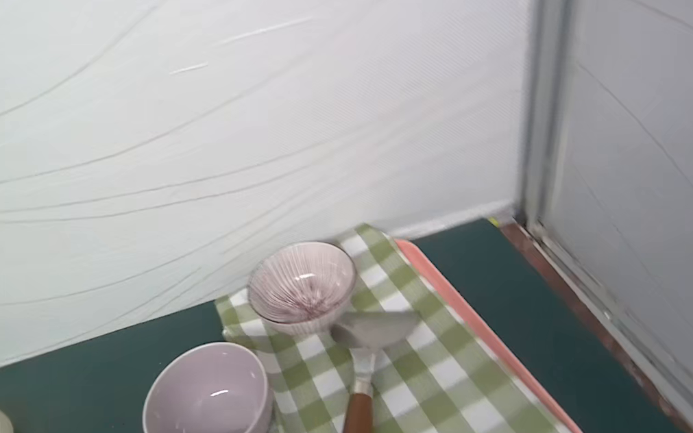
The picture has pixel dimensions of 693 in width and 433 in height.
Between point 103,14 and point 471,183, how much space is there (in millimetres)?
439

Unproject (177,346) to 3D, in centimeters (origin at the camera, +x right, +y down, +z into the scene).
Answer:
(-20.5, 14.6, 52.0)

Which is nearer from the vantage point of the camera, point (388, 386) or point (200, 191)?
point (388, 386)

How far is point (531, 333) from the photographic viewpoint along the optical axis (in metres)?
0.487

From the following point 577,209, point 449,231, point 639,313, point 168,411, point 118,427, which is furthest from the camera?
point 449,231

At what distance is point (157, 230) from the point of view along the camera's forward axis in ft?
1.651

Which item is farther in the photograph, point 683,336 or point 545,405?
point 683,336

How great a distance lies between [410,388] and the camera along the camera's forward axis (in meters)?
0.434

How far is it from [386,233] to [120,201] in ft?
1.067

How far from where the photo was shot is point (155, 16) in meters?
0.406

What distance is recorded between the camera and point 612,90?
0.489 m

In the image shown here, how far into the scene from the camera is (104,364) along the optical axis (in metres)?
0.507

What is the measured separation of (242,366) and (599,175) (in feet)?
1.299

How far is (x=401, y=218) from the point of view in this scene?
607 millimetres

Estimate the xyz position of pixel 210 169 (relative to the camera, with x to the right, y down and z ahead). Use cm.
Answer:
(-14.8, -4.7, 49.0)

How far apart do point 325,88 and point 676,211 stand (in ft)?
1.034

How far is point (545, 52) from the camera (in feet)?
1.780

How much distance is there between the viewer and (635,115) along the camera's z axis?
0.469 m

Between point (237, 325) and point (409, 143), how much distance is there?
0.271m

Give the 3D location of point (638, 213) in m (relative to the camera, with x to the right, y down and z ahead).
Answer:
(0.258, 0.003, 0.490)

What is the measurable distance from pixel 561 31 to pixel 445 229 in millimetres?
220

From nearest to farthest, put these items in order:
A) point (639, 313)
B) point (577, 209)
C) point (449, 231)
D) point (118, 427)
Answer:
point (118, 427) → point (639, 313) → point (577, 209) → point (449, 231)

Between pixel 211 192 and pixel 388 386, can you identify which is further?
pixel 211 192
